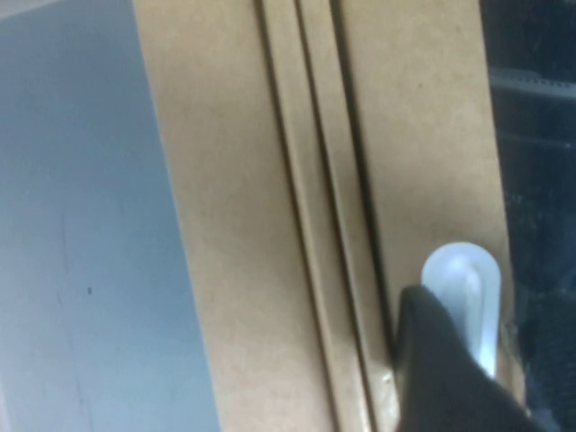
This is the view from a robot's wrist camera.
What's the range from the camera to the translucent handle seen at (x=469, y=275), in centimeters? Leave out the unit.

11.9

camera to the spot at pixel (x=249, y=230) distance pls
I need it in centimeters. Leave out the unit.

12.5

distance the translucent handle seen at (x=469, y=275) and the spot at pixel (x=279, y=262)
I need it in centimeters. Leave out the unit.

4.2

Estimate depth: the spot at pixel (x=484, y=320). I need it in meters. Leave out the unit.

0.119

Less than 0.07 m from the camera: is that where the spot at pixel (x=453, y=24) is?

no

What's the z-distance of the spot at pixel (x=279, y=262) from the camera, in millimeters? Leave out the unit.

125

